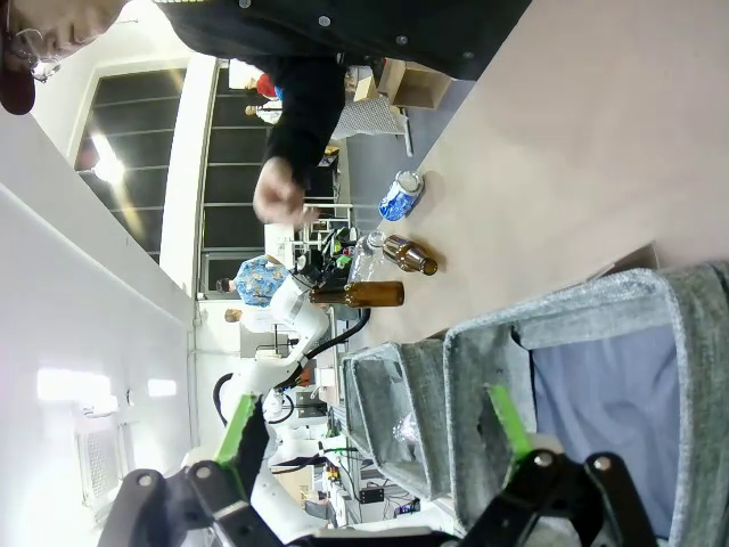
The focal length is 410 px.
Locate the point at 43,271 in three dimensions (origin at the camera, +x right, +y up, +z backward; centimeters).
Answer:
(-208.7, 6.3, -208.7)

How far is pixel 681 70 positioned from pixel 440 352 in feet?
1.379

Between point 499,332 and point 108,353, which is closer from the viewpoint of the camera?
point 499,332

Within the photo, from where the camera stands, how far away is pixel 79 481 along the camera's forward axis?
2107mm

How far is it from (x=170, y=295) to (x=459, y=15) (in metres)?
5.401

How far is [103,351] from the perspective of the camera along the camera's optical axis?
2.914 m

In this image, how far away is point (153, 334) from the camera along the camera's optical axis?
425.1 centimetres

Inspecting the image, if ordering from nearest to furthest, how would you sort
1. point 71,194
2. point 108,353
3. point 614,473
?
point 614,473, point 71,194, point 108,353

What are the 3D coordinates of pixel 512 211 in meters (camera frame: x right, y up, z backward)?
(0.166, 0.079, -0.437)

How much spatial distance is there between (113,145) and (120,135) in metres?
0.188

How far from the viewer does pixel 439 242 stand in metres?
0.645

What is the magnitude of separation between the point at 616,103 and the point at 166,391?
205.23 inches

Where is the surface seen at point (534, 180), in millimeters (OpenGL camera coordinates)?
(175, 104, -389)

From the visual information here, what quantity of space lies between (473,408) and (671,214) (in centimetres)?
28.0

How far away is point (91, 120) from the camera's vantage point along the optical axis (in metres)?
4.796

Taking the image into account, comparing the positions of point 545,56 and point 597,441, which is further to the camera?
point 545,56

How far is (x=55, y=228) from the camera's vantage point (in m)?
2.188

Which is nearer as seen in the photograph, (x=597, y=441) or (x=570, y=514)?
(x=570, y=514)

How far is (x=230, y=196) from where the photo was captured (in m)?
6.004

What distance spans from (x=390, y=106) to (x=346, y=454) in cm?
232.5

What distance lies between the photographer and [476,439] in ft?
1.336

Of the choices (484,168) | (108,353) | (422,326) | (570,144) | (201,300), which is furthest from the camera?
(201,300)

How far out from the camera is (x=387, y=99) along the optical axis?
2521 mm
